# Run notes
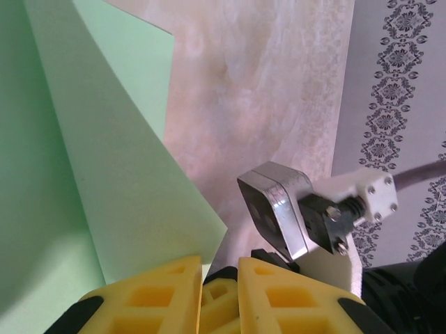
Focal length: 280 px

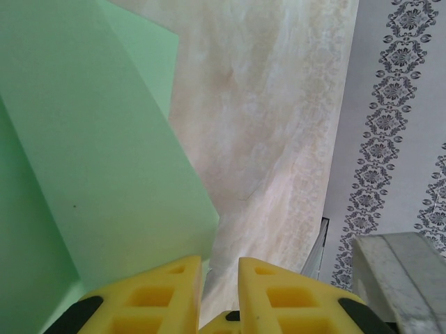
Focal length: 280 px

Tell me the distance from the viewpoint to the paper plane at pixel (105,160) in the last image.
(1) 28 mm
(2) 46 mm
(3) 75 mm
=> 3
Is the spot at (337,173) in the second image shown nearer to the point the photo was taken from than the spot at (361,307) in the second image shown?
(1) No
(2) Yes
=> 1
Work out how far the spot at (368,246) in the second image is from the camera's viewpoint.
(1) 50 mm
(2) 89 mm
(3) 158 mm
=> 2
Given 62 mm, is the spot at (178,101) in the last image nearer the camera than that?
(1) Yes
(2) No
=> 2
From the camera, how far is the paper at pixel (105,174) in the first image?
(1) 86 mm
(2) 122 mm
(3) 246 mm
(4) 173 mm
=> 1
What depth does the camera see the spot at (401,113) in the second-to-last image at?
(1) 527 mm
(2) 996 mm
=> 1
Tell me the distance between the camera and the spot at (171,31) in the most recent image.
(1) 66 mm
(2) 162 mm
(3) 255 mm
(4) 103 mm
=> 4
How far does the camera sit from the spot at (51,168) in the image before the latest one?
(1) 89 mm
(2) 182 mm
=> 1
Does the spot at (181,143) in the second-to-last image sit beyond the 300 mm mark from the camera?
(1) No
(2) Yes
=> 1
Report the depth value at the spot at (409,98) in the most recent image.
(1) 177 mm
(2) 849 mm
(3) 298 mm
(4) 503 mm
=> 4
